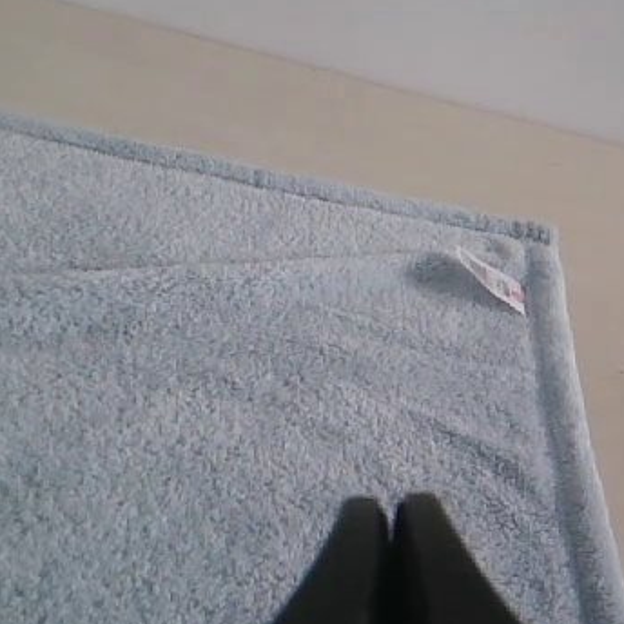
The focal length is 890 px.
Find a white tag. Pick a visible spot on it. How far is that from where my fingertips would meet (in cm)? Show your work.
Where the fingertips would meet: at (396, 551), depth ≈ 12.0 cm
White tag: at (505, 287), depth ≈ 48.3 cm
Ahead = object depth - fingertip depth = 48.3 - 12.0 = 36.3 cm
Right of the fingertips ≈ 5.7 cm
Down from the fingertips ≈ -4.6 cm
Distance = sqrt(ahead^2 + right^2 + down^2) = sqrt(36.3^2 + 5.7^2 + (-4.6)^2) = 37.0 cm
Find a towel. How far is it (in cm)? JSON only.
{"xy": [122, 363], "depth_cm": 36.2}
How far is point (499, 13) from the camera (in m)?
0.615
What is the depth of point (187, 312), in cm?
39.7
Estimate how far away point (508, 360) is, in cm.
43.3
